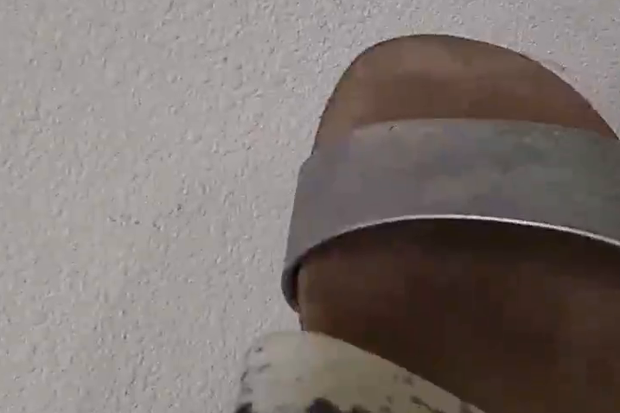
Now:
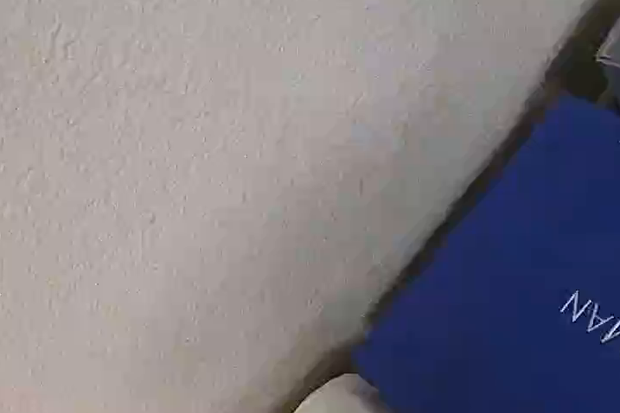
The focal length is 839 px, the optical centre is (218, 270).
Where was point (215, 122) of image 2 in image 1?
out of view
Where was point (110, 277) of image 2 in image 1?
out of view
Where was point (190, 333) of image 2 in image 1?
out of view
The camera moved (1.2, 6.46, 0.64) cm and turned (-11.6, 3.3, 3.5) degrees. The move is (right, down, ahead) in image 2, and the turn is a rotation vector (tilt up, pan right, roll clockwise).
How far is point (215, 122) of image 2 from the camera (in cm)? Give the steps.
Same point in image 1: out of view, so can't triangulate
Depth ≈ 37.7 cm
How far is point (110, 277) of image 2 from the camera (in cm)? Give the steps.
Same point in image 1: out of view, so can't triangulate
Depth ≈ 38.7 cm
